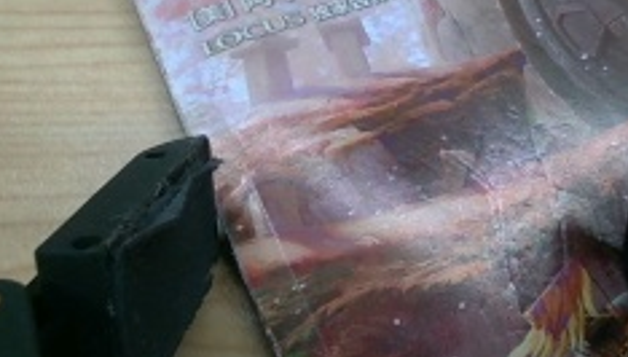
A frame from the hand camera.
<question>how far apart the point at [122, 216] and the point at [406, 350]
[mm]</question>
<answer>45</answer>
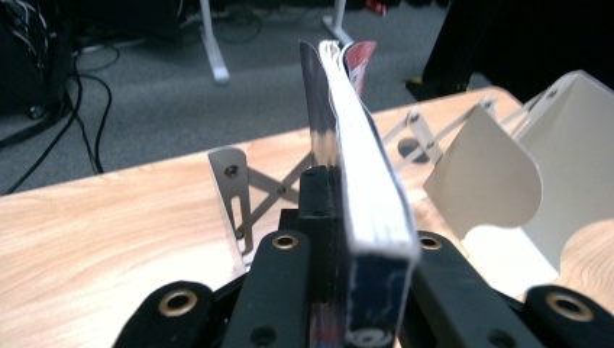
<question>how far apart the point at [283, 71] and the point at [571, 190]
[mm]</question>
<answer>1422</answer>
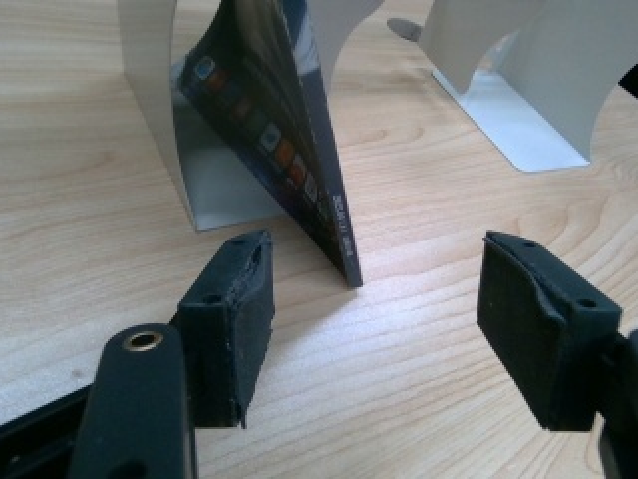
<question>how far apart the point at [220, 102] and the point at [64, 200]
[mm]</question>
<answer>104</answer>
